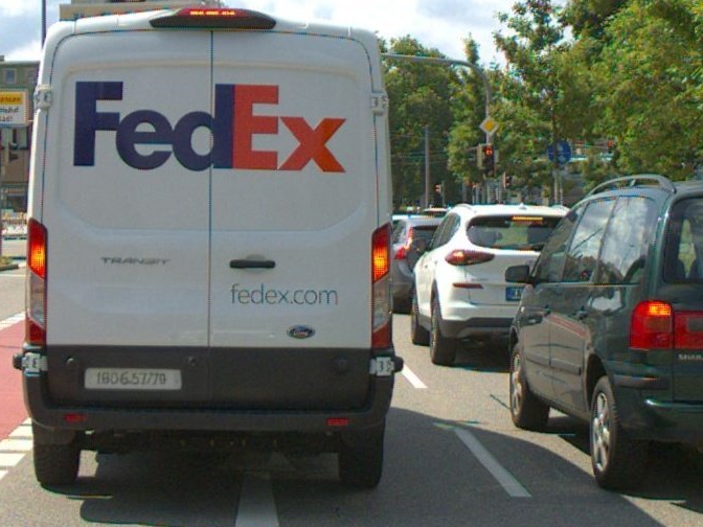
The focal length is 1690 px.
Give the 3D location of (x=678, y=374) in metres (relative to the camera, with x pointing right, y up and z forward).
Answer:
(1.76, -0.57, 9.25)

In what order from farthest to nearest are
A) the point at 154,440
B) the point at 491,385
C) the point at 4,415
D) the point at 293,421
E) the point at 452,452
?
the point at 491,385, the point at 4,415, the point at 452,452, the point at 154,440, the point at 293,421

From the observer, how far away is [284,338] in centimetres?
861

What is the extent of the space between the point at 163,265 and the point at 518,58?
2339cm

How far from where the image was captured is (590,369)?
1040 centimetres

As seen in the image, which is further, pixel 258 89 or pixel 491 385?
pixel 491 385

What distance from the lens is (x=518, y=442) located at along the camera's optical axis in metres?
11.9

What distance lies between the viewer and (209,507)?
9.06m

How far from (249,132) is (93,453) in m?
2.17

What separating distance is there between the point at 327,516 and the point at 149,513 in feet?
3.07

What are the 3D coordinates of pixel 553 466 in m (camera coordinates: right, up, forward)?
(1.27, -1.22, 10.74)

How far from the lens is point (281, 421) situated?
8.59 m

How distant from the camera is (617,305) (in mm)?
9191

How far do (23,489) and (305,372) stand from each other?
6.34ft

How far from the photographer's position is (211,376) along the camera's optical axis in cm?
854

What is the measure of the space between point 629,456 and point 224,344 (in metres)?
2.48

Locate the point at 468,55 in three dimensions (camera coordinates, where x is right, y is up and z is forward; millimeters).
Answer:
(3729, 6342, 54074)

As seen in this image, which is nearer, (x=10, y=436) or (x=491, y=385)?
(x=10, y=436)

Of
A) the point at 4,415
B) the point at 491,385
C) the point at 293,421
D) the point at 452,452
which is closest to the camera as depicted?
the point at 293,421

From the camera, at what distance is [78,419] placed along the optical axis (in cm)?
858

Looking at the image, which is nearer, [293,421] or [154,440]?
[293,421]

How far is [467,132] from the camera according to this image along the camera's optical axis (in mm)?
53357

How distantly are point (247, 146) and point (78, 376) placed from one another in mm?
1413
